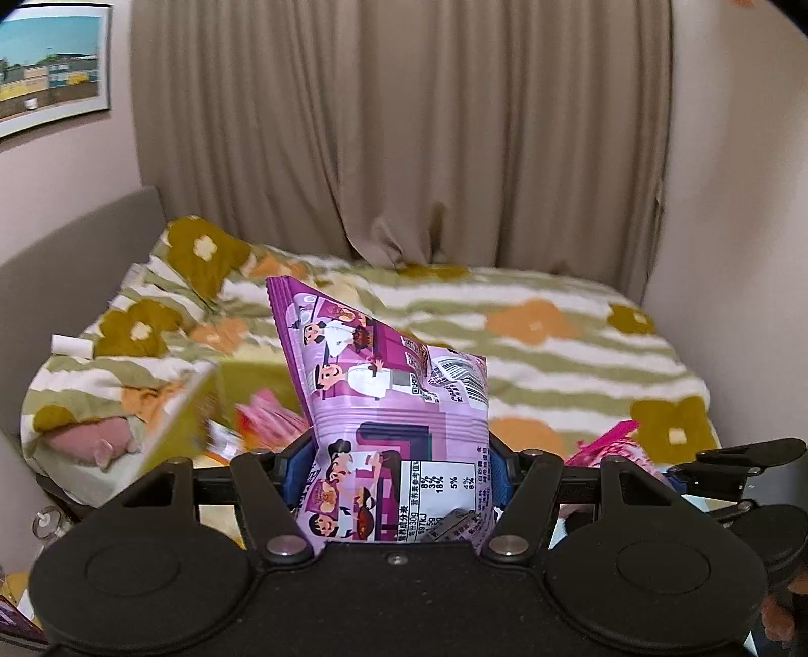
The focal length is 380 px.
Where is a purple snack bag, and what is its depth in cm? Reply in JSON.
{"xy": [397, 409], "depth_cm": 11.4}
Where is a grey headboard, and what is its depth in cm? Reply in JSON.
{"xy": [85, 281], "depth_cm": 94.1}
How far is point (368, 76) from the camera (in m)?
1.021
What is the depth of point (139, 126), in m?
1.123
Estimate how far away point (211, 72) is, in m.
1.033
